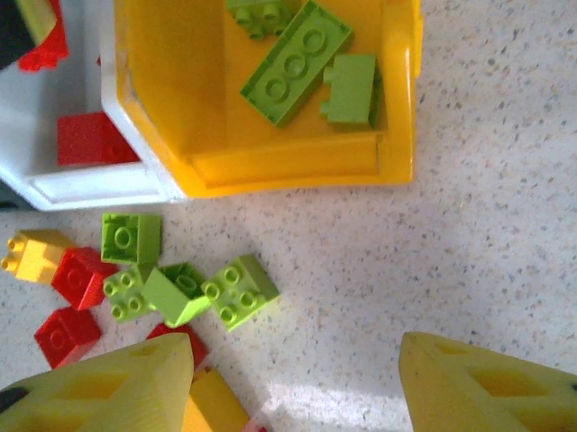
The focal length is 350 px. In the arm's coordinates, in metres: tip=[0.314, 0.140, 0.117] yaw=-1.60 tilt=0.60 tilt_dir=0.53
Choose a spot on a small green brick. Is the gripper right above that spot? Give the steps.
Small green brick: at (131, 236)
Where the gripper would land: (362, 289)
Offset right in the picture ≈ -0.140 m
Offset up in the picture ≈ 0.031 m
Picture right, in the arm's axes = (cos(yaw), sin(yaw)) = (cos(-1.60), sin(-1.60)) = (-0.029, -1.000)
Picture up, in the arm's axes = (-sin(yaw), cos(yaw)) = (1.000, -0.029)
Move = offset right × picture right + offset up × picture up = -0.140 × (-0.029, -1.000) + 0.031 × (1.000, -0.029) = (0.035, 0.139) m
New position = tip + move = (0.314, 0.140) + (0.035, 0.139) = (0.349, 0.279) m
Length of the move = √(0.035² + 0.139²) = 0.143 m
Lined up (within 0.02 m)? 0.143 ≥ 0.02, so no
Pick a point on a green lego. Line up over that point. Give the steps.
Green lego: at (281, 85)
Where the gripper would land: (362, 289)
Offset right in the picture ≈ -0.039 m
Offset up in the picture ≈ 0.115 m
Picture right, in the arm's axes = (cos(yaw), sin(yaw)) = (cos(-1.60), sin(-1.60)) = (-0.029, -1.000)
Picture up, in the arm's axes = (-sin(yaw), cos(yaw)) = (1.000, -0.029)
Move = offset right × picture right + offset up × picture up = -0.039 × (-0.029, -1.000) + 0.115 × (1.000, -0.029) = (0.116, 0.036) m
New position = tip + move = (0.314, 0.140) + (0.116, 0.036) = (0.430, 0.176) m
Length of the move = √(0.116² + 0.036²) = 0.121 m
Already lined up (within 0.02 m)? 0.121 ≥ 0.02, so no
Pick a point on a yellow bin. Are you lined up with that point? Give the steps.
Yellow bin: at (187, 60)
Where the gripper would land: (362, 289)
Offset right in the picture ≈ -0.080 m
Offset up in the picture ≈ 0.122 m
Picture right, in the arm's axes = (cos(yaw), sin(yaw)) = (cos(-1.60), sin(-1.60)) = (-0.029, -1.000)
Picture up, in the arm's axes = (-sin(yaw), cos(yaw)) = (1.000, -0.029)
Move = offset right × picture right + offset up × picture up = -0.080 × (-0.029, -1.000) + 0.122 × (1.000, -0.029) = (0.124, 0.076) m
New position = tip + move = (0.314, 0.140) + (0.124, 0.076) = (0.438, 0.216) m
Length of the move = √(0.124² + 0.076²) = 0.145 m
Lined up (within 0.02 m)? 0.145 ≥ 0.02, so no
